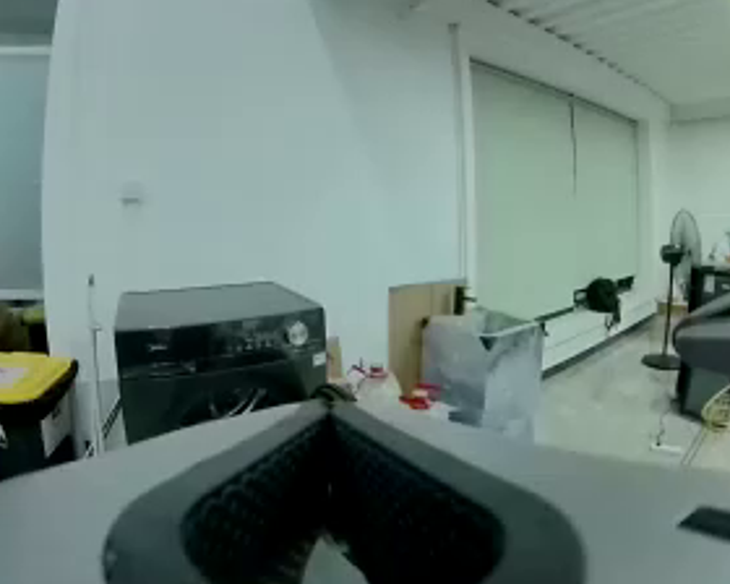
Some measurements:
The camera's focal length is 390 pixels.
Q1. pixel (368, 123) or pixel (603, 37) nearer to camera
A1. pixel (368, 123)

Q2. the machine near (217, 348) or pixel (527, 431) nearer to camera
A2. machine near (217, 348)

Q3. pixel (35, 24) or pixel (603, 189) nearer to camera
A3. pixel (35, 24)

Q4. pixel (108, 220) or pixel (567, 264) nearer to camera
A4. pixel (108, 220)

